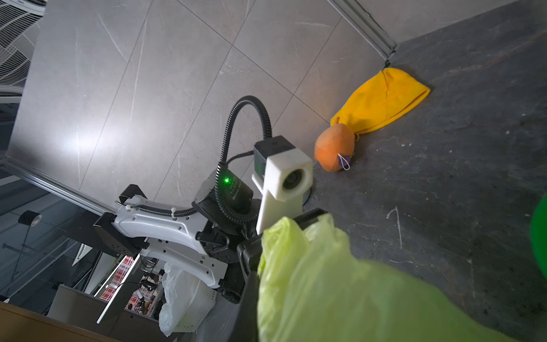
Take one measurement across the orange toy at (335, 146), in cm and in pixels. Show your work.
True size ≈ 9.5 cm
Edge pixels: (316, 141), (353, 152)
Size in pixels = √((353 - 316)² + (152 - 141)²) = 39 px
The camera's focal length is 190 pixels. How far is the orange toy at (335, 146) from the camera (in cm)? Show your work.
Depth = focal length · true size / size in pixels = 190 · 9.5 / 39 = 46.3 cm
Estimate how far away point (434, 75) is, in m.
0.40
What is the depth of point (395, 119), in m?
0.43
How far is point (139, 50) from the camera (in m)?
0.59
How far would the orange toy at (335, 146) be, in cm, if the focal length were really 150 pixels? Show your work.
Depth = focal length · true size / size in pixels = 150 · 9.5 / 39 = 36.5 cm
